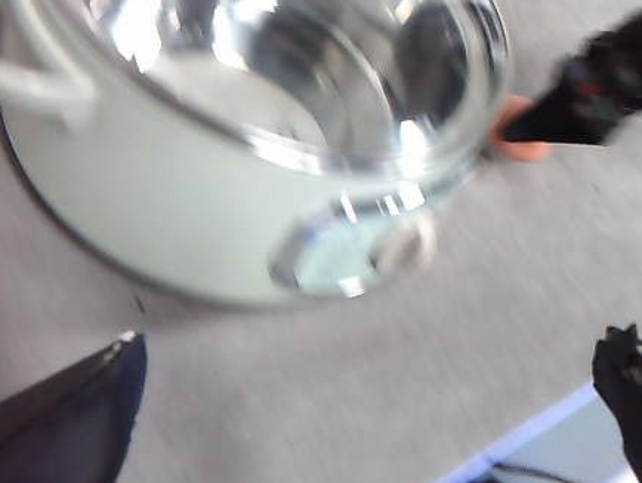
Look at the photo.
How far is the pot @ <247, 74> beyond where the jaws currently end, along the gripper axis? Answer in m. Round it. 0.33 m
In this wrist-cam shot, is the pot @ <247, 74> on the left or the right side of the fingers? Left
